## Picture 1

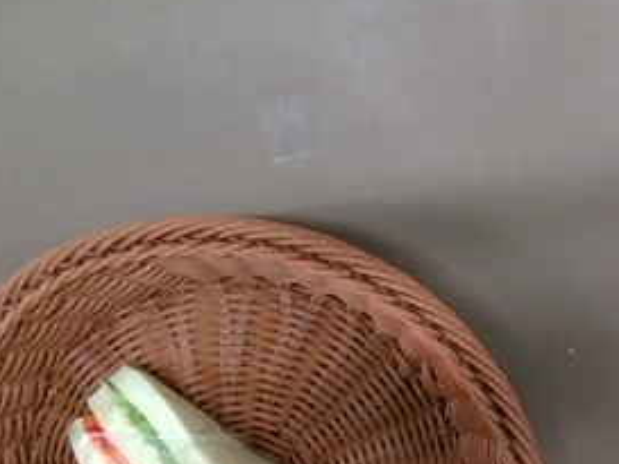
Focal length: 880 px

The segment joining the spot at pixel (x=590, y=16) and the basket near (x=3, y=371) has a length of 32 centimetres.
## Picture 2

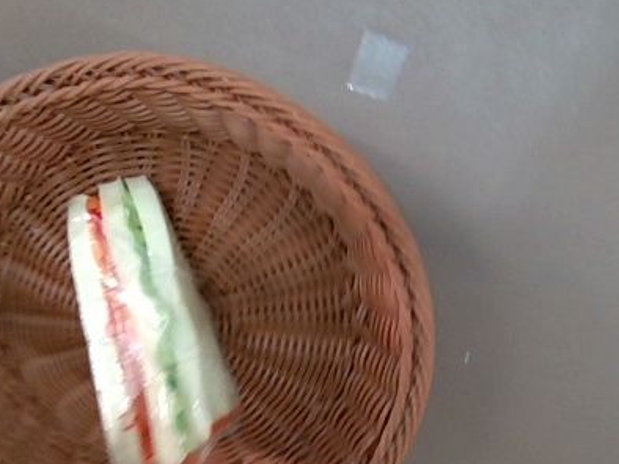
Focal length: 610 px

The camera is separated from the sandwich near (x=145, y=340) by 27 centimetres.
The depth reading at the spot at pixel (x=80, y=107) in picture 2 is 30 centimetres.
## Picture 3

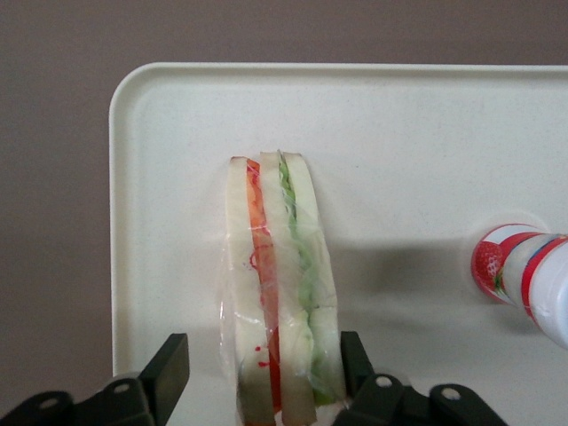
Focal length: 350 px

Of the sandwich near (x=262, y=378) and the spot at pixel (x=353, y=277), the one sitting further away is the spot at pixel (x=353, y=277).
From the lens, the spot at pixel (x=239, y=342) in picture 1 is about 44 centimetres away.
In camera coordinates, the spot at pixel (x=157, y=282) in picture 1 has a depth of 43 centimetres.
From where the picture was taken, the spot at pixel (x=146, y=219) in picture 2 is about 31 centimetres away.
